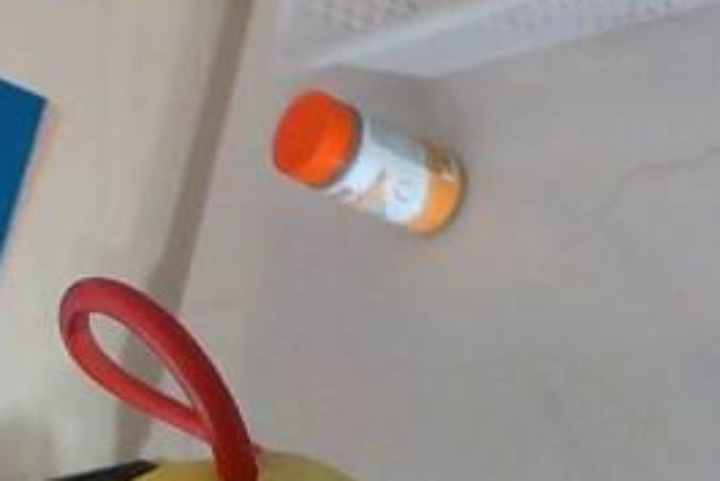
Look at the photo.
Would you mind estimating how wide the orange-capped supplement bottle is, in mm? 47 mm.
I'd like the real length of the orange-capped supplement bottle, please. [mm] 116 mm.
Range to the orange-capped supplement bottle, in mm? 581 mm.
